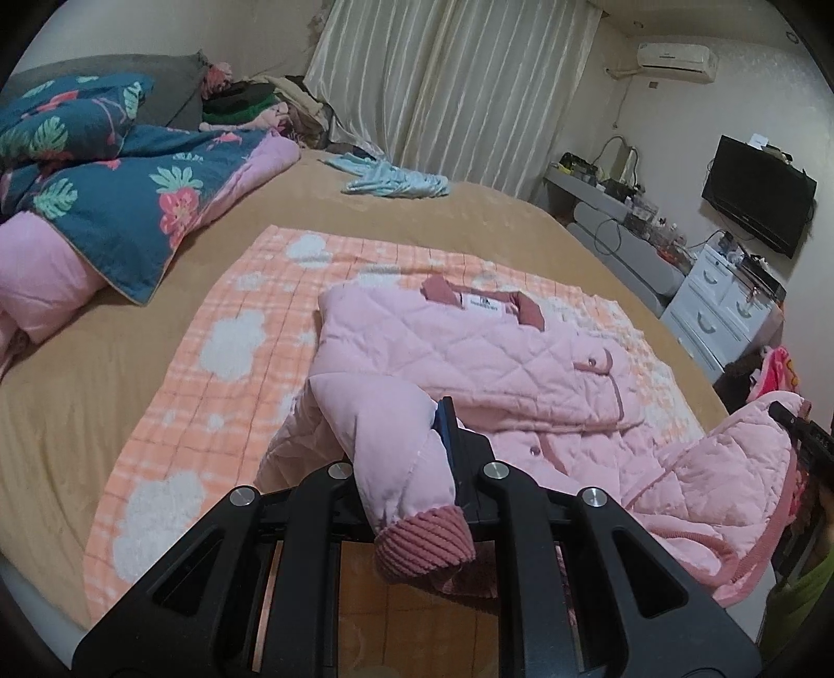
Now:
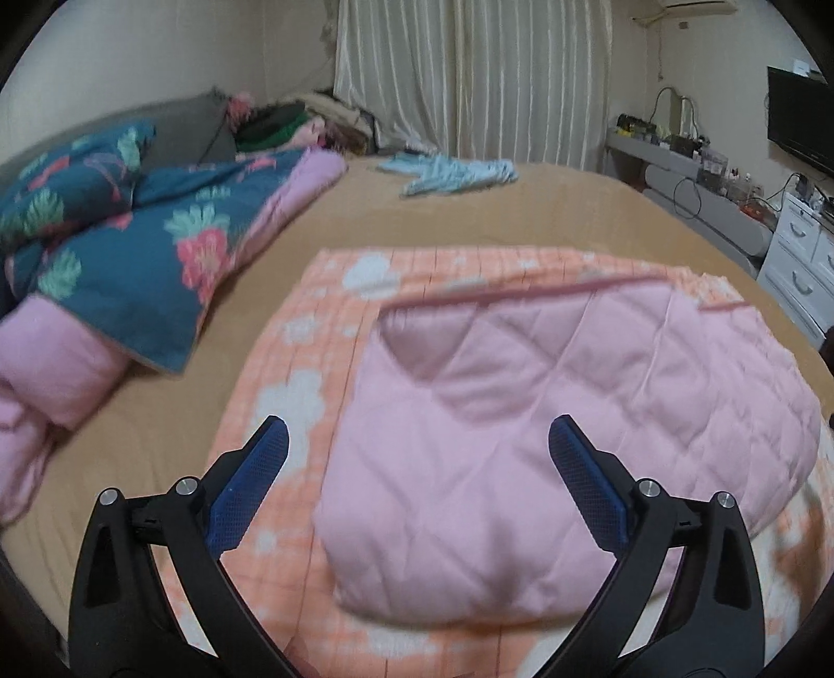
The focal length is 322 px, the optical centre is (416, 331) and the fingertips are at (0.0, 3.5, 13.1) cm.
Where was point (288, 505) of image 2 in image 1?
[235, 397]
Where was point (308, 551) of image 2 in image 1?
[248, 429]
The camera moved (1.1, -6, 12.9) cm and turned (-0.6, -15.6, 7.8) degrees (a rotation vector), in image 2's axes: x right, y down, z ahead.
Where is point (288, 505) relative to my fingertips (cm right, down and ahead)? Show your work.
Match in image 1: (235, 397)
Lens distortion: too large to triangulate
Estimated depth ≈ 24.2 cm
Right of the camera ≈ -11.5 cm
Down from the camera ≈ 15.6 cm
From the fingertips = (right, down, depth) − fingertips = (-11.5, 15.6, 24.2) − (0.0, 3.5, 13.1) = (-11.5, 12.1, 11.1) cm
Between the fingers? no
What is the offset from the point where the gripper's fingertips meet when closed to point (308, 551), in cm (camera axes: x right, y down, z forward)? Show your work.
Match in image 1: (248, 429)
Lens distortion: too large to triangulate
Estimated depth ≈ 20.7 cm
Right of the camera ≈ -8.8 cm
Down from the camera ≈ 18.0 cm
From the fingertips = (right, down, depth) − fingertips = (-8.8, 18.0, 20.7) − (0.0, 3.5, 13.1) = (-8.8, 14.5, 7.6) cm
Between the fingers? no
